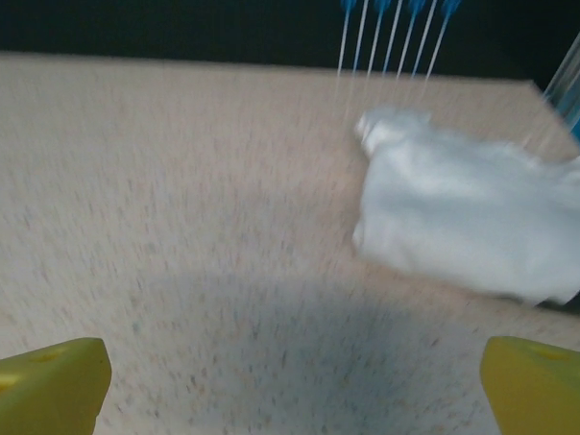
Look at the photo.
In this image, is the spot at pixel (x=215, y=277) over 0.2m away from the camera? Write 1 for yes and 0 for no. 1
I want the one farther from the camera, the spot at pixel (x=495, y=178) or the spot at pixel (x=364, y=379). the spot at pixel (x=495, y=178)
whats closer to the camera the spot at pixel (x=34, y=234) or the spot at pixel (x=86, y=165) the spot at pixel (x=34, y=234)
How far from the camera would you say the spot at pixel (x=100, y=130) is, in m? 0.364m
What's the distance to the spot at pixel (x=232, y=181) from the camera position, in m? 0.323m
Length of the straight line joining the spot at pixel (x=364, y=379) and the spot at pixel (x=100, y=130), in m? 0.325m
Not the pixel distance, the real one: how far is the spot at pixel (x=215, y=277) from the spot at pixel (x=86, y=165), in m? 0.170m
